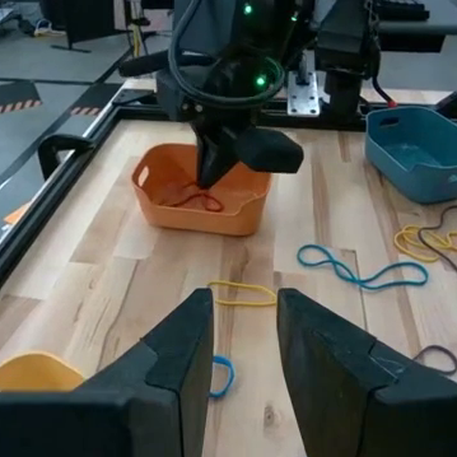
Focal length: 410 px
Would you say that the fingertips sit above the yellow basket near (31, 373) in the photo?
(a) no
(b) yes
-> b
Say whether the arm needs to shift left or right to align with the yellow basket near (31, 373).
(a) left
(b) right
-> a
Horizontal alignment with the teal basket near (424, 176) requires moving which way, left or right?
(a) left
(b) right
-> b
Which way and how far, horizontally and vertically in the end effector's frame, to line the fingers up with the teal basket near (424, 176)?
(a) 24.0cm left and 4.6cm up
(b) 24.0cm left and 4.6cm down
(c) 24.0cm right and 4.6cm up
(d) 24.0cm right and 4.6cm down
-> d
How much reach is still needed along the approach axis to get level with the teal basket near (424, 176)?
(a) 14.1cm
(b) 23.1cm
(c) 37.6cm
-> c
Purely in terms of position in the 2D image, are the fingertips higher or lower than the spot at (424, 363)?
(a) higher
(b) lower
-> a
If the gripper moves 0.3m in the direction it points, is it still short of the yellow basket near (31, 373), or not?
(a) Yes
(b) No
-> b
